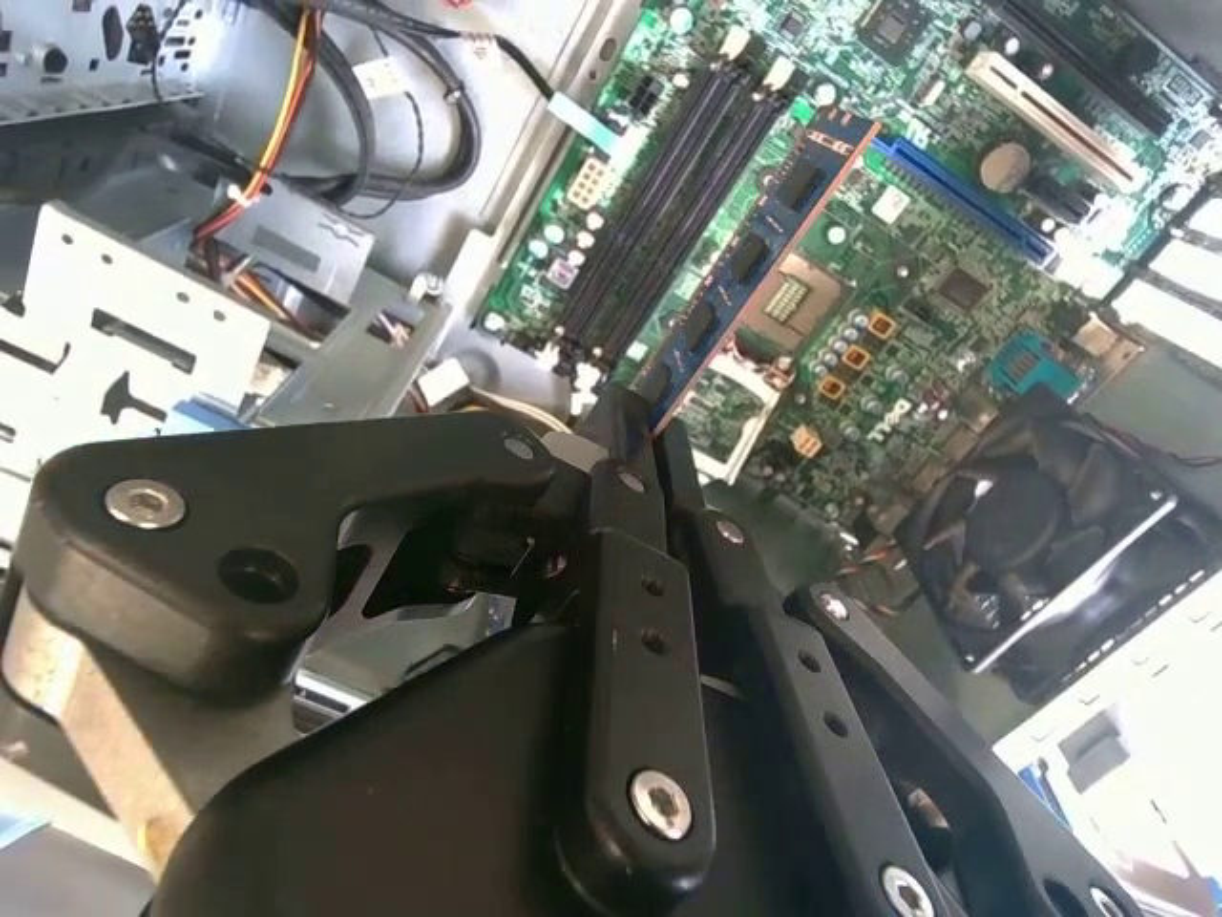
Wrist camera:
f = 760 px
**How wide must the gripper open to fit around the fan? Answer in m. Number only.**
0.092

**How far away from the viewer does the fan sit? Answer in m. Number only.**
0.273

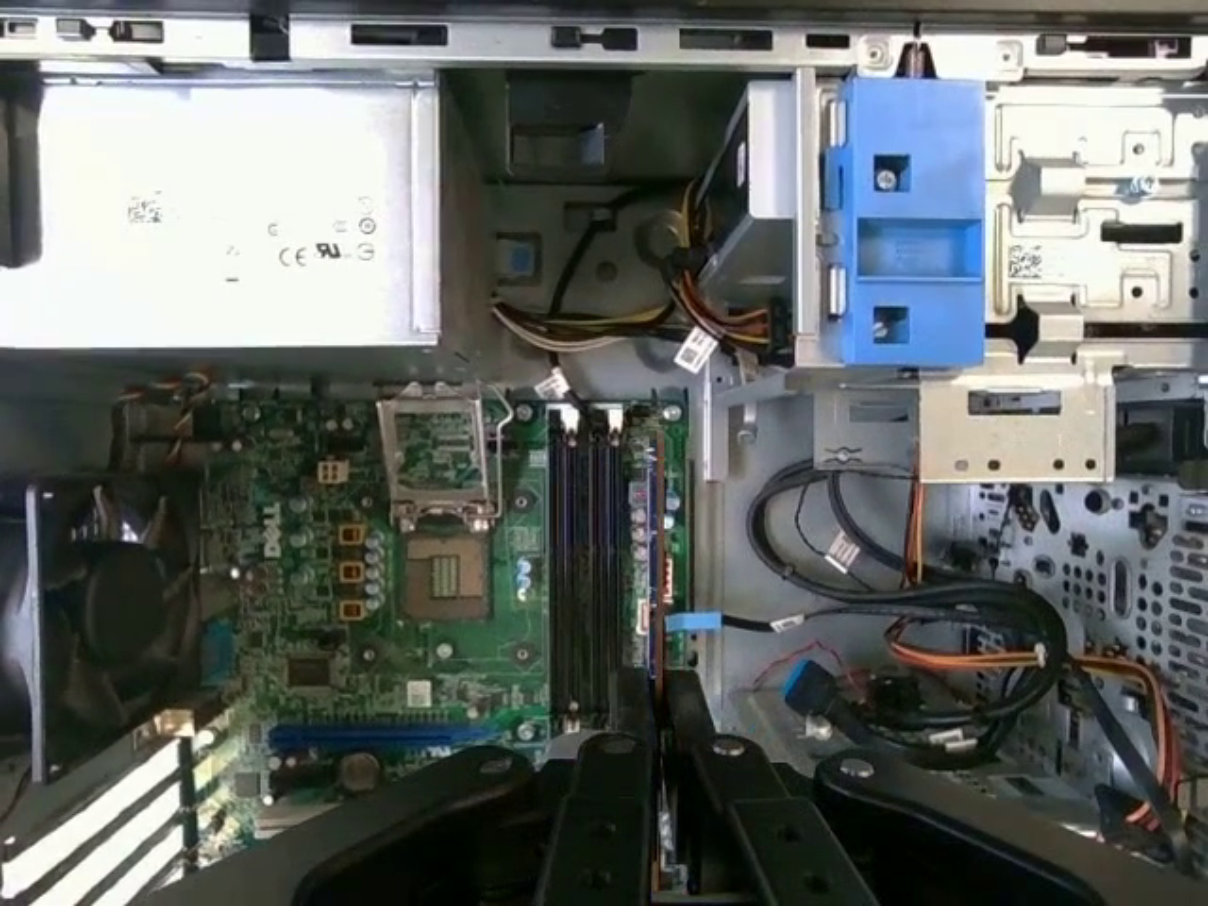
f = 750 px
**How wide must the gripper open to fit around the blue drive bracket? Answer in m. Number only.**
0.043

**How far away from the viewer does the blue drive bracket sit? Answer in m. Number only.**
0.214

